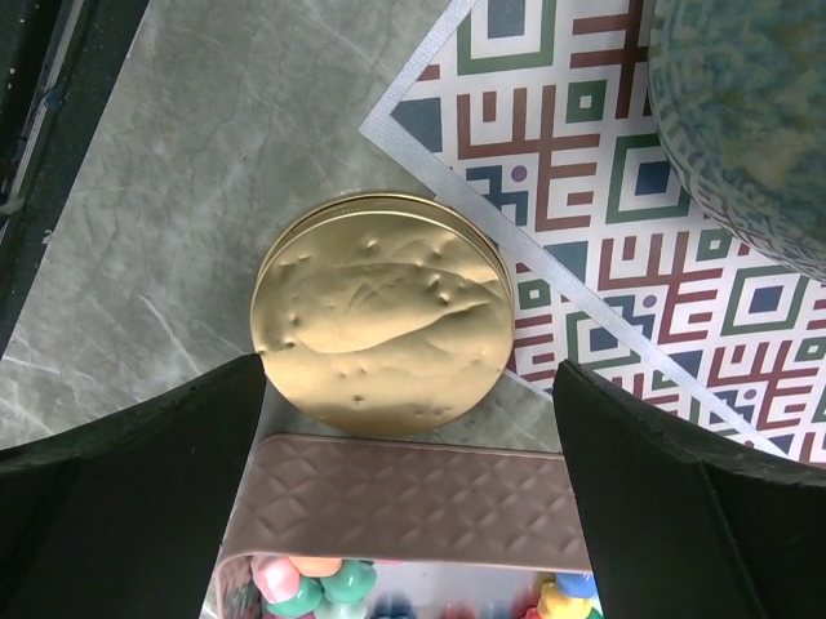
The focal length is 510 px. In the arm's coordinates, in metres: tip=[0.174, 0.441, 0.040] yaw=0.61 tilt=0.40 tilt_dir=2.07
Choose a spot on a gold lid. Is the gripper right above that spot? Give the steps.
Gold lid: at (382, 312)
Spot straight below the gripper: (404, 345)
Gap right in the image ≈ -0.006 m
Gap up in the image ≈ 0.012 m
Image right, in the arm's axes = (cos(yaw), sin(yaw)) = (cos(0.61), sin(0.61)) = (0.820, 0.573)
Image up, in the arm's axes = (-sin(yaw), cos(yaw)) = (-0.573, 0.820)
Move = gap right · image right + gap up · image up = -0.006 · (0.820, 0.573) + 0.012 · (-0.573, 0.820) = (-0.012, 0.006) m
Target = tip + move = (0.174, 0.441) + (-0.012, 0.006) = (0.162, 0.447) m
Length of the move = √((-0.012)² + 0.006²) = 0.013 m
Lined up (within 0.02 m)? 0.013 < 0.02, so yes
